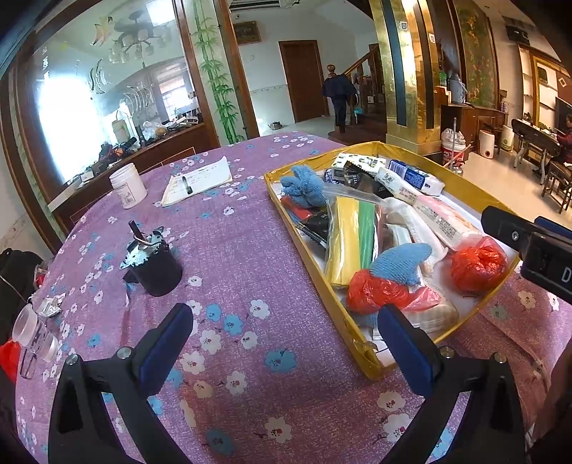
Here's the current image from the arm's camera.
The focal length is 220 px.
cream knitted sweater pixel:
No cream knitted sweater in view
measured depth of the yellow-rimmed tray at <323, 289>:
16.5 cm
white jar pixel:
<128, 186>
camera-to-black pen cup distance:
21.1 cm
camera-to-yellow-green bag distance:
17.2 cm
